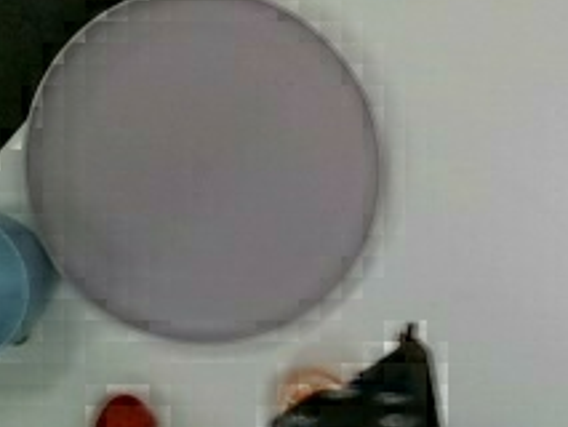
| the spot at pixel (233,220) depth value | 551 mm |
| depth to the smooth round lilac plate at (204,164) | 554 mm |
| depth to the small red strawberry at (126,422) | 552 mm |
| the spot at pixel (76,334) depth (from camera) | 562 mm |
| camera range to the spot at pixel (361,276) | 544 mm |
